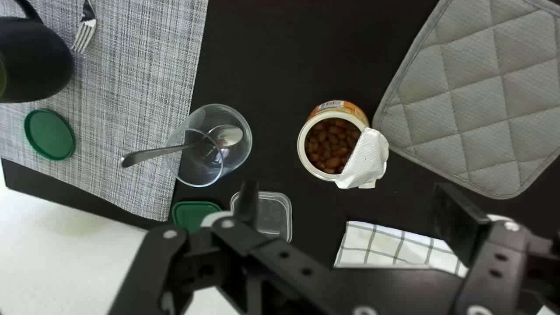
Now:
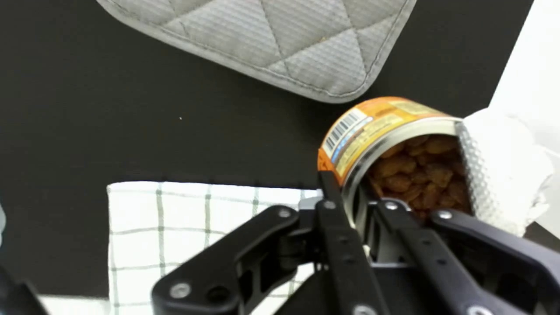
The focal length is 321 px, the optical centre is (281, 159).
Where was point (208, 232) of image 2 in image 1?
[395, 258]
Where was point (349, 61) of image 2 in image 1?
[510, 178]
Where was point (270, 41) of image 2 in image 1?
[463, 162]
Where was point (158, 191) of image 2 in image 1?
[374, 230]
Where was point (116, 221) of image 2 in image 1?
[346, 242]
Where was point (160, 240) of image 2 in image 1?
[366, 257]
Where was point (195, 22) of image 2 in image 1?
[422, 149]
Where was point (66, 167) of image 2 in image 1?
[325, 207]
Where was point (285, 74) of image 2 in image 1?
[467, 179]
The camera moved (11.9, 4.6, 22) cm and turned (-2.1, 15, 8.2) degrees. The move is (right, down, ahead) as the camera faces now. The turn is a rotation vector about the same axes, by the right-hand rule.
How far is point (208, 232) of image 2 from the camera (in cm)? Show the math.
Match in image 1: (395, 258)
Lens distortion: small
With the camera's turn undone = (395, 258) rotated by (2.1, -15, -8.2) degrees = (317, 230)
Shift in x = 317 - 208 = 109 px
Pixels from centre = 317 - 281 = 36 px
Depth = (focal length * move right - pixels from centre * move ahead) / shift = (321 * 11.9 - 36 * 22) / 109 = (3819.9 - 792) / 109 = 3027.9 / 109 = 27.8 cm
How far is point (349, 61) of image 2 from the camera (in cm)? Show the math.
Match in image 1: (510, 178)
Lens distortion: small
With the camera's turn undone = (510, 178) rotated by (2.1, -15, -8.2) degrees = (401, 141)
Shift in y = 141 - 61 = 80 px
Pixels from centre = 141 - 159 = -18 px
Depth = (focal length * move down - pixels from centre * move ahead) / shift = (321 * 4.6 - (-18) * 22) / 80 = (1476.6 - (-396)) / 80 = 1872.6 / 80 = 23.4 cm
